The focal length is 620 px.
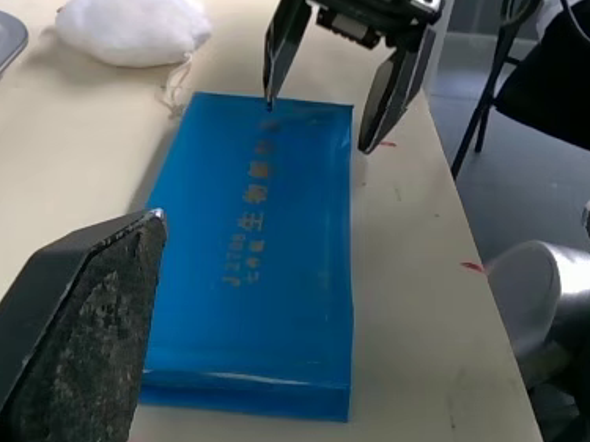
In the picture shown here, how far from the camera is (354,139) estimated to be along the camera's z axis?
0.33 m

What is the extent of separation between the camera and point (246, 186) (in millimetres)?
268

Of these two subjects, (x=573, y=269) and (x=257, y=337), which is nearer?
(x=257, y=337)

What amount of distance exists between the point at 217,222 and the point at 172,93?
12.7 centimetres

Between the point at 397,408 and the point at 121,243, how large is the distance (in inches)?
5.91

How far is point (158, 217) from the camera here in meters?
0.10

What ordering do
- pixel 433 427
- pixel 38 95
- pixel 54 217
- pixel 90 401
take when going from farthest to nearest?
pixel 38 95 > pixel 54 217 > pixel 433 427 > pixel 90 401

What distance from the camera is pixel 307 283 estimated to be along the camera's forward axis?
0.745ft

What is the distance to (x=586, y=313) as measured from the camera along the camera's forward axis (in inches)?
15.24

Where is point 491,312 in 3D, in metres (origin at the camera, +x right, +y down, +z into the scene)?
(0.077, 0.036, 0.245)

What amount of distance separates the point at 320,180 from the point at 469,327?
0.290 ft

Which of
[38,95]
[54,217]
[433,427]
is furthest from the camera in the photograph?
[38,95]

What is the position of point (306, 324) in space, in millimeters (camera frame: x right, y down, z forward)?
(4, 35, 213)

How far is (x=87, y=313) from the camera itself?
7.3cm

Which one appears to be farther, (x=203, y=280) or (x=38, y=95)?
(x=38, y=95)

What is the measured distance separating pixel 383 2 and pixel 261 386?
18.6 cm

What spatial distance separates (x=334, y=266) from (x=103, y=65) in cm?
21.4

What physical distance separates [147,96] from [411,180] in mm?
153

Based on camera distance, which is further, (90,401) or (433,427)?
(433,427)

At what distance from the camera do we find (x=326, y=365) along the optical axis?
0.20m

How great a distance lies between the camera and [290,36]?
30.4 cm

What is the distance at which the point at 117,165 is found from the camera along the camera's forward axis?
0.963 ft

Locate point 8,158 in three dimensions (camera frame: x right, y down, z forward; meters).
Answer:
(-0.134, -0.030, 0.291)
